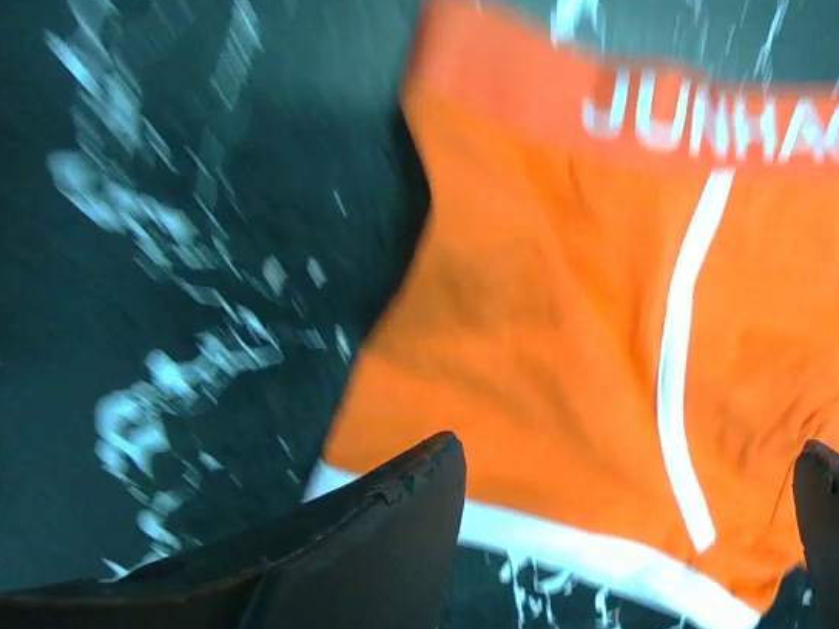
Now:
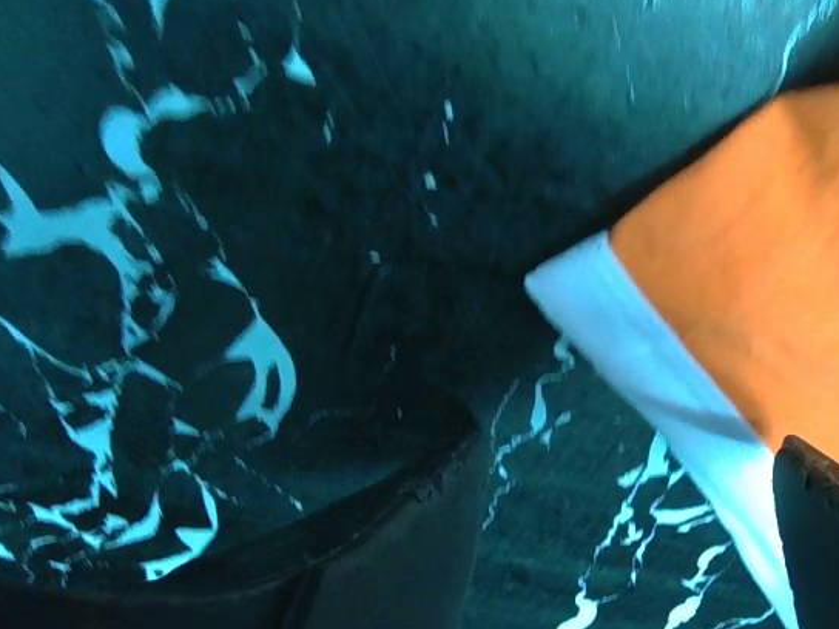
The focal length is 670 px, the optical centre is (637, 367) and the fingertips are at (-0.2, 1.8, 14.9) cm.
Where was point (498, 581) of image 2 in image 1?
out of view
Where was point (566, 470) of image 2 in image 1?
[463, 585]
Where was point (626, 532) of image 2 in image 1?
[530, 608]
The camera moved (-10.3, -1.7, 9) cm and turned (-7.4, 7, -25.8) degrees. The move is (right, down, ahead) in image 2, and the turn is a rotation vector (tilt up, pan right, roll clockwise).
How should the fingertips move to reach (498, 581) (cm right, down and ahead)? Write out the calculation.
In image 1: out of view, so can't triangulate
Estimated depth ≈ 17.9 cm
Right of the camera = (x − centre x) × depth / focal length = (498 − 637) × 17.9 / 670 = -3.7 cm
Down from the camera = (y − centre y) × depth / focal length = (581 − 367) × 17.9 / 670 = 5.7 cm
Offset = (right, down, depth) − fingertips = (-3.7, 5.7, 17.9) − (-0.2, 1.8, 14.9) = (-3.5, 3.9, 3.0) cm
Would the fingertips close on that exact spot? no
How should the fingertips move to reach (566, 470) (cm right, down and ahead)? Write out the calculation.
In image 1: (463, 585)
Lens distortion: small
With the camera's turn undone = (463, 585) rotated by (7.4, -7, 25.8) degrees = (319, 387)
Parallax in x = 319 − 566 = -247 px
Pixels from centre = 319 − 637 = -318 px
Depth = (focal length × move right − pixels from centre × move ahead) / parallax = (670 × (-10.3) − (-318) × 9) / (-247) = (-6901 − (-2862)) / (-247) = -4039 / (-247) = 16.4 cm
Right of the camera = (x − centre x) × depth / focal length = (566 − 637) × 16.4 / 670 = -1.7 cm
Down from the camera = (y − centre y) × depth / focal length = (470 − 367) × 16.4 / 670 = 2.5 cm
Offset = (right, down, depth) − fingertips = (-1.7, 2.5, 16.4) − (-0.2, 1.8, 14.9) = (-1.5, 0.7, 1.5) cm
Would the fingertips close on that exact spot? maybe
